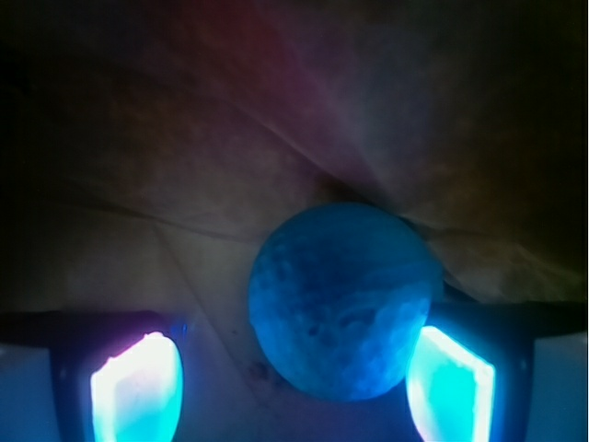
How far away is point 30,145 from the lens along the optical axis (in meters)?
0.067

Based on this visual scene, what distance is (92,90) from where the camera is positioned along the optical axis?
6.3 centimetres

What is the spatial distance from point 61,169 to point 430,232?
90 mm

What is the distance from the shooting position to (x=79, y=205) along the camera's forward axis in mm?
73

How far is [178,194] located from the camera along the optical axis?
2.95 inches

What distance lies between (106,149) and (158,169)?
0.013m

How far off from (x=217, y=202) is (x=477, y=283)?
71mm

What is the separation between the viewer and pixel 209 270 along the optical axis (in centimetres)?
7.8

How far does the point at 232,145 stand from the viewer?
0.226ft

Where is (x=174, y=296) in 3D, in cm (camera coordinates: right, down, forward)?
(-2.7, 1.8, 7.6)

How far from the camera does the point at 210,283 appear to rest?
78 mm

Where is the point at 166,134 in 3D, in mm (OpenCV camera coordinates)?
(-26, -21, 69)

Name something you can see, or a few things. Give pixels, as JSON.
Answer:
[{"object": "blue ball", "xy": [342, 298]}]

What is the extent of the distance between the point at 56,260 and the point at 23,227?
1.2cm

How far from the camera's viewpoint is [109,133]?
2.68 inches
